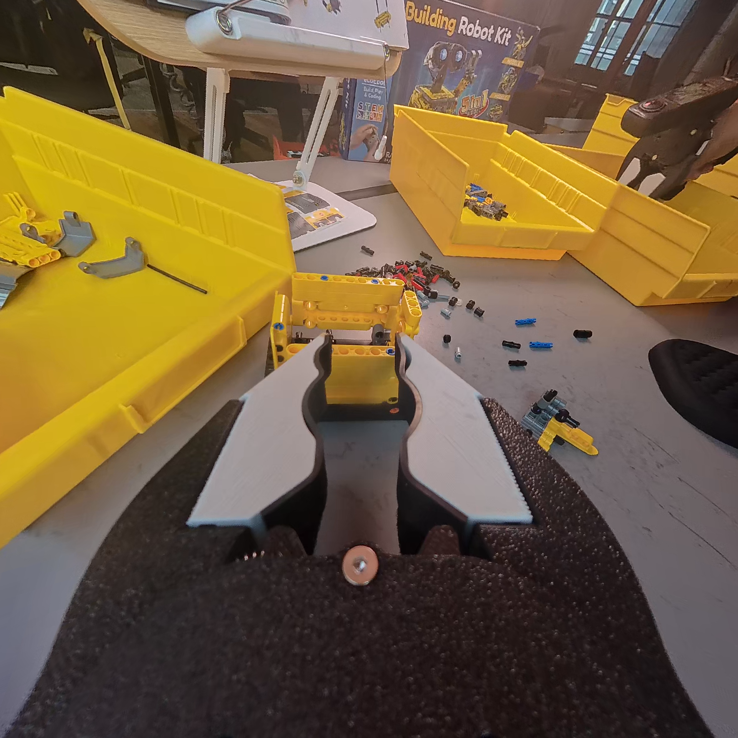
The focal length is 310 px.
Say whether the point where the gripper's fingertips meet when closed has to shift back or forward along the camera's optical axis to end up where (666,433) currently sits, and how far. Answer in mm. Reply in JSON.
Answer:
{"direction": "forward", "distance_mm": 101}

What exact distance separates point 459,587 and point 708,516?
275mm

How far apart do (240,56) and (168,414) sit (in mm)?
262

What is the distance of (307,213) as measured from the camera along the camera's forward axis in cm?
38.7

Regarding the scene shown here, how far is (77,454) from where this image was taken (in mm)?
130

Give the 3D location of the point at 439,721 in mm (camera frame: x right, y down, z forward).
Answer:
(9, 43, 38)

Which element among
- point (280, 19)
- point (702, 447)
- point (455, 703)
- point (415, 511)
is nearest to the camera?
point (455, 703)

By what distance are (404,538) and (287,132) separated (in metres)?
2.65

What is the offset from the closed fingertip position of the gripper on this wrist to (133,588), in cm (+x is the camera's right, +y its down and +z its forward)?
(-4.0, 5.2, -10.0)

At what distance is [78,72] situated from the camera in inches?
56.88

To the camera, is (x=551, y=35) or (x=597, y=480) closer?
(x=597, y=480)

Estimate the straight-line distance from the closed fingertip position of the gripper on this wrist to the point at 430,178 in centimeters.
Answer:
35.0

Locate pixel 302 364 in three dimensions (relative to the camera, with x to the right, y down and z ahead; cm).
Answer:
(-2.4, -0.2, 11.1)

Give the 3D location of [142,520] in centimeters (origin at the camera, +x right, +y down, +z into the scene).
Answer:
(-4.5, 3.0, 6.2)

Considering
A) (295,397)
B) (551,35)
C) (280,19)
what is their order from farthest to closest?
(551,35) → (280,19) → (295,397)

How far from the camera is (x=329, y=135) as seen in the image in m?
0.61

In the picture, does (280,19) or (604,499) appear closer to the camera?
(604,499)

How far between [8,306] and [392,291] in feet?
0.90

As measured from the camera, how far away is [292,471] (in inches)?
2.85

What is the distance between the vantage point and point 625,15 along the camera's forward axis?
3.33m

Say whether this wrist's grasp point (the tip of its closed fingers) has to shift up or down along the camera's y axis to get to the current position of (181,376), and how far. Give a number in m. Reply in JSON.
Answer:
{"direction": "down", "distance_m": 0.018}

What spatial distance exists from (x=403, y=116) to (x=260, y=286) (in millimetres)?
417

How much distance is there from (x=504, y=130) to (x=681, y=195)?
29.7cm

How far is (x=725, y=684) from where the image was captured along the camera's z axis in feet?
0.49

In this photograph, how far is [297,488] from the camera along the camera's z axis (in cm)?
6.8

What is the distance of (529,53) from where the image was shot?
1.807 ft

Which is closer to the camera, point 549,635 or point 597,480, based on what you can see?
point 549,635
